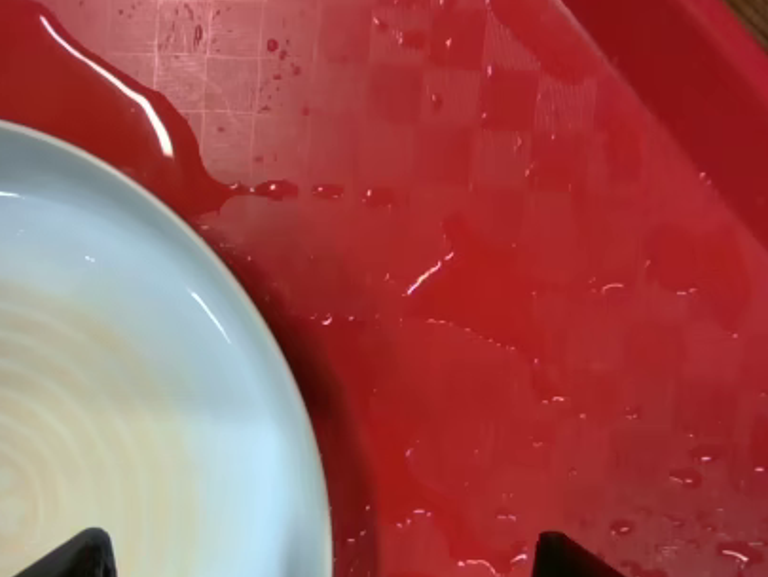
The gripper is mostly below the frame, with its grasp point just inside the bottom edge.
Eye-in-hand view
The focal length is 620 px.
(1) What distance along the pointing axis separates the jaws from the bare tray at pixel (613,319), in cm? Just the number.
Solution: 5.4
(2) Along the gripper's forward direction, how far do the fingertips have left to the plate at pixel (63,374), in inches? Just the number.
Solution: 2.5
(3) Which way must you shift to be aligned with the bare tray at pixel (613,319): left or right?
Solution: right
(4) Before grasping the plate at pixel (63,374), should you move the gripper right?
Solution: No.
